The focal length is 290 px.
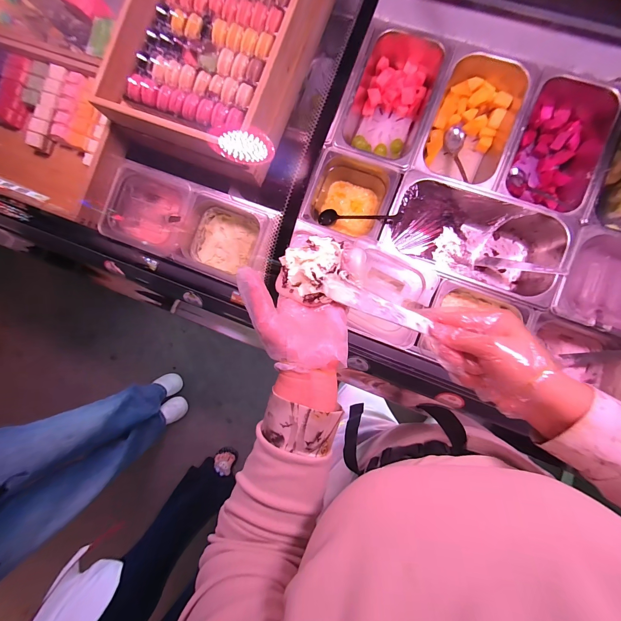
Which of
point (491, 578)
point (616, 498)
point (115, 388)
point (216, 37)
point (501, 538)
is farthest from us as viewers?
point (115, 388)

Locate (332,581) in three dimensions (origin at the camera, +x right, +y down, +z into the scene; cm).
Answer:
(1.5, 18.4, 19.7)

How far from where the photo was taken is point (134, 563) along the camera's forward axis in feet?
2.334

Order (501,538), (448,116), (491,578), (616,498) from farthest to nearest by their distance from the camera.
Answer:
1. (448,116)
2. (616,498)
3. (501,538)
4. (491,578)

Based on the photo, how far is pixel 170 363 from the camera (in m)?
1.456

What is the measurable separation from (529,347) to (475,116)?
0.591m

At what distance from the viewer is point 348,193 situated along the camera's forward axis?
65.8 cm

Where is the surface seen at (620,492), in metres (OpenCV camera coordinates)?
(0.267, 0.157, 0.251)

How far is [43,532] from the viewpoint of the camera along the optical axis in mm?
760

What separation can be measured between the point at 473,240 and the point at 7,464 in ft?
3.888

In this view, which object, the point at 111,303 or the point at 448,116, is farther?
the point at 111,303

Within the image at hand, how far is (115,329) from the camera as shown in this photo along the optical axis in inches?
56.36

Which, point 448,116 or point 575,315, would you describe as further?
point 448,116

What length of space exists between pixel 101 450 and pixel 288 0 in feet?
4.536

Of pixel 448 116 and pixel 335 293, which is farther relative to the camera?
pixel 448 116

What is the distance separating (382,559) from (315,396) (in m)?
0.143

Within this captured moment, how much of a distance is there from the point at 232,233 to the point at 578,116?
2.513 feet

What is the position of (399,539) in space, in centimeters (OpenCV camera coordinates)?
(6.8, 17.3, 22.0)

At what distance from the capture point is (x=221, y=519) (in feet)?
1.053

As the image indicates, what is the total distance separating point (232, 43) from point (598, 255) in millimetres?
755

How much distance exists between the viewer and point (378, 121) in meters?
0.667

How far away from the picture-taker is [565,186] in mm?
597

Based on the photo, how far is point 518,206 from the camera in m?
0.522
